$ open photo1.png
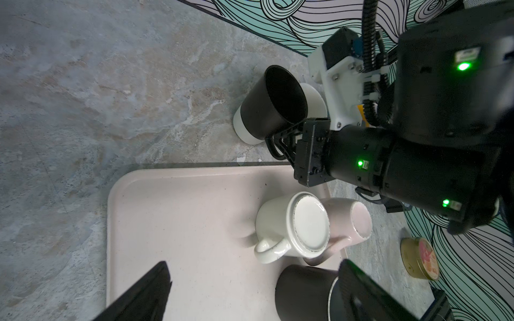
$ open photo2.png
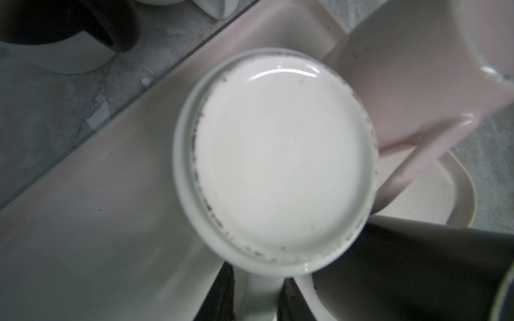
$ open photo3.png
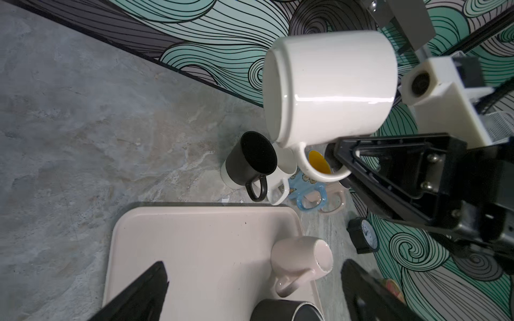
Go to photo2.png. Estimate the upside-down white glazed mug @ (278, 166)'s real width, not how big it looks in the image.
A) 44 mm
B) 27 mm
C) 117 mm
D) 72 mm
D
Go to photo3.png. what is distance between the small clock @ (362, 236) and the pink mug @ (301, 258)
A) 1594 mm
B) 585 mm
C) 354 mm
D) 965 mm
C
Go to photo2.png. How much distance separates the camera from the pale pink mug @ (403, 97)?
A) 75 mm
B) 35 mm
A
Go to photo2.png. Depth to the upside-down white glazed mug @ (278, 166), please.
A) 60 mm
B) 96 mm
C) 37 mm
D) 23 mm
A
